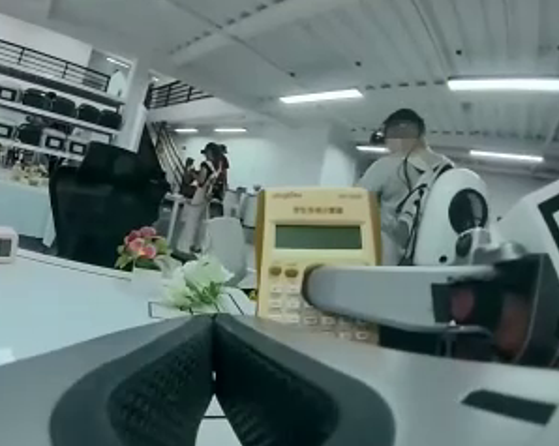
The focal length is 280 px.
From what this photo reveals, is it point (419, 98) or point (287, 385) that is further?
point (419, 98)

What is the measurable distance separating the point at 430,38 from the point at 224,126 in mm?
3923

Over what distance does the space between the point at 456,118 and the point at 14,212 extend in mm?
5945

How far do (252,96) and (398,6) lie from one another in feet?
10.170

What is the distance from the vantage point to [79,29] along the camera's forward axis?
2.474 m

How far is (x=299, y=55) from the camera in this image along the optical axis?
319.4 centimetres

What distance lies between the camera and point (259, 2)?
2.253 meters

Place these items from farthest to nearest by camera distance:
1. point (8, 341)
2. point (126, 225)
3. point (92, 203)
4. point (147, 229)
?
point (126, 225) → point (92, 203) → point (147, 229) → point (8, 341)

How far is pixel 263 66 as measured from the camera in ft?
11.823

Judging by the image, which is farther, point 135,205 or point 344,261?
point 135,205

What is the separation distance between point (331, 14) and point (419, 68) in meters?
1.393

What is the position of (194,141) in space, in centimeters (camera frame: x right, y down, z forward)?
(-167.6, -163.1, 529.1)

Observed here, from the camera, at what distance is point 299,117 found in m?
5.190

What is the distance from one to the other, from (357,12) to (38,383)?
3.047 meters

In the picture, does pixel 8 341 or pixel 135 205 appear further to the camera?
pixel 135 205

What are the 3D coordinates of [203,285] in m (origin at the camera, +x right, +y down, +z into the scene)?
(-0.163, 0.142, 0.607)

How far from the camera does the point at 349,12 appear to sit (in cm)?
223.9

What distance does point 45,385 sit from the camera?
2.00 inches

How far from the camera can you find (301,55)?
319.5 centimetres

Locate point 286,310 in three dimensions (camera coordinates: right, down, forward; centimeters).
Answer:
(0.5, 5.0, 16.3)

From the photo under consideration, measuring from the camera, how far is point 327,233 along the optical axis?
0.583 ft

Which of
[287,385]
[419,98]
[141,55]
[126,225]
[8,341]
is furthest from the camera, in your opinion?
[419,98]

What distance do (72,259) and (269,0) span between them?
2.719 meters
